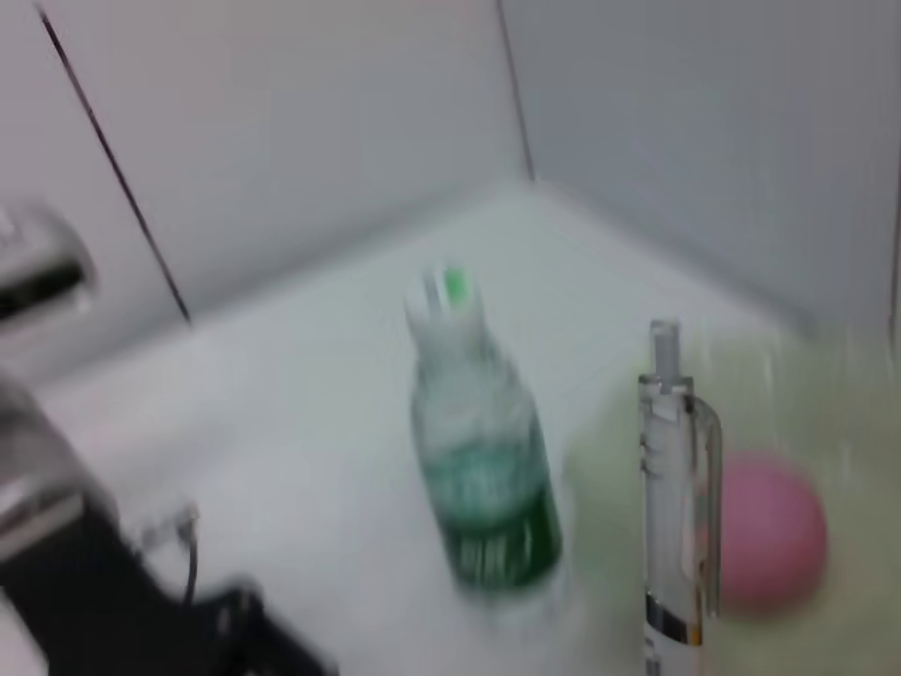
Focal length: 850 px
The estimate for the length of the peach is 6.8 cm.
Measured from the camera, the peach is 37.8 cm away.
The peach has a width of 4.8 cm.
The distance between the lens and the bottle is 37.0 cm.
